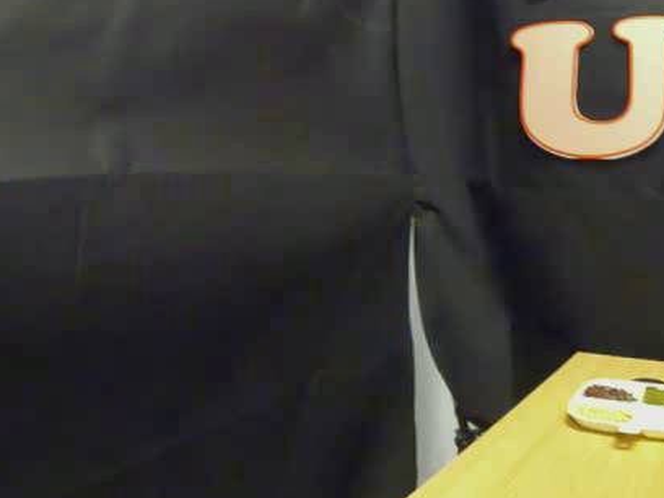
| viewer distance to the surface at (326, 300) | 88.6 centimetres |
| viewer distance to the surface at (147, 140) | 63.8 centimetres |
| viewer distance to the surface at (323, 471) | 87.3 centimetres |
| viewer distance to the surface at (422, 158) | 106.4 centimetres |
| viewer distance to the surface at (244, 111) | 75.9 centimetres |
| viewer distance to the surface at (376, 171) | 98.5 centimetres |
